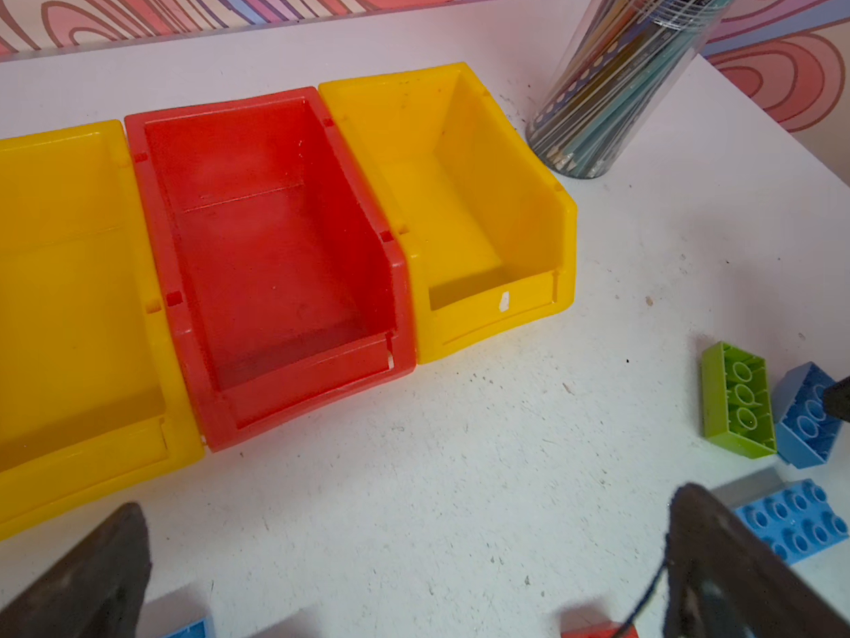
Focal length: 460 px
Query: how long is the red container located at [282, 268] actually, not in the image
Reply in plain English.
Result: Maybe 7.2 inches.
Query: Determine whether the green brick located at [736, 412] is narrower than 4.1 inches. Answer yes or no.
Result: yes
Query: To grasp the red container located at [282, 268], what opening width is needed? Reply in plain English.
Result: Something like 4.7 inches.
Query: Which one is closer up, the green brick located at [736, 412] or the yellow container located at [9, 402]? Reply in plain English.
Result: It looks like the yellow container is nearer.
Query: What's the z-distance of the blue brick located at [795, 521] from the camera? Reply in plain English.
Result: The camera is 10.6 inches from the blue brick located at [795, 521].
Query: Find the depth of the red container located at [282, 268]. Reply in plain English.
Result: That's 12.6 inches.
